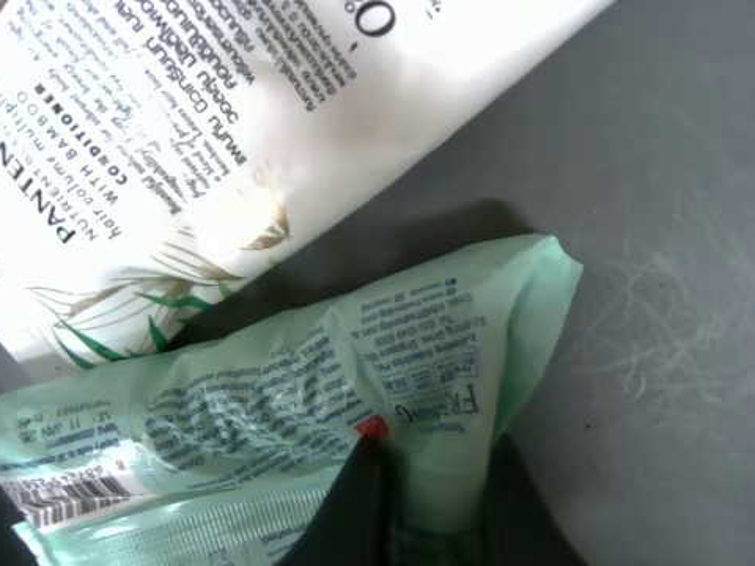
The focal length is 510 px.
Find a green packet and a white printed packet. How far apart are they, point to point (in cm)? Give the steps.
Green packet: pixel (170, 455), depth ≈ 9.7 cm
White printed packet: pixel (159, 134), depth ≈ 8.2 cm
Difference across the image ≈ 5.7 cm
Depth difference = 9.7 - 8.2 = 1.5 cm
Total distance = √(difference across the image² + depth difference²) = √(5.7² + 1.5²) = 5.9 cm
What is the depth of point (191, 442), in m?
0.10
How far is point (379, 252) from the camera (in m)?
0.11
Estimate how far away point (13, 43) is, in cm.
8.0
